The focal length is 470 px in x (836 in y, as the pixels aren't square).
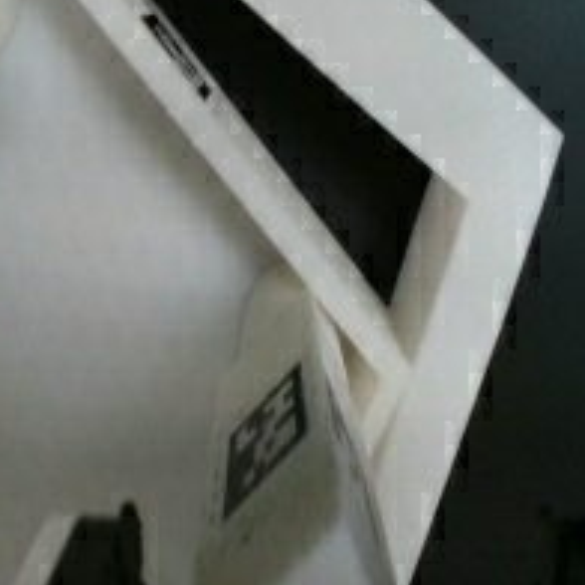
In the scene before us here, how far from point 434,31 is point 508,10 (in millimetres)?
44

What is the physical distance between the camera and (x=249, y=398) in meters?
0.114

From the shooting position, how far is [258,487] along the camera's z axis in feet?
0.295

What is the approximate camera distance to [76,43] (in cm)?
13.8

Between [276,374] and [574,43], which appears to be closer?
[276,374]

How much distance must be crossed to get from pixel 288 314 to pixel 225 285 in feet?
0.108

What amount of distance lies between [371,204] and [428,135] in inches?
1.24

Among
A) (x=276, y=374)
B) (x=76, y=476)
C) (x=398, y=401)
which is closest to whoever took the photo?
(x=276, y=374)

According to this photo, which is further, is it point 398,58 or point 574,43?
point 574,43

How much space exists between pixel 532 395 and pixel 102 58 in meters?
0.157

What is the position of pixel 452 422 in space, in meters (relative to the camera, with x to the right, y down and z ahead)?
(0.047, 0.021, 0.137)

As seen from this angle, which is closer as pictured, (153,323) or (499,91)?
(499,91)

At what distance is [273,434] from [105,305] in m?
0.080

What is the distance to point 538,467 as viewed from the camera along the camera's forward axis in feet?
0.574

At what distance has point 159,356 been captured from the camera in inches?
6.18

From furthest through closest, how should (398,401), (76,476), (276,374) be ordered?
(76,476) → (398,401) → (276,374)

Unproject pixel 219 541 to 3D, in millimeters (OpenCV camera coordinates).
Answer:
(-14, 26, 89)

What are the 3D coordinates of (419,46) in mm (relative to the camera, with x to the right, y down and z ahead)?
(32, -35, 118)

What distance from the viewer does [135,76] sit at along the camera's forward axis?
14.1cm

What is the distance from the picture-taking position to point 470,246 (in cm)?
12.8

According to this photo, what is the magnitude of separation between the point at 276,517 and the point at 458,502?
0.385 feet

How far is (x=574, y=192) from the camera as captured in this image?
0.156 meters

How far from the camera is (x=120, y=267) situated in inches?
5.94
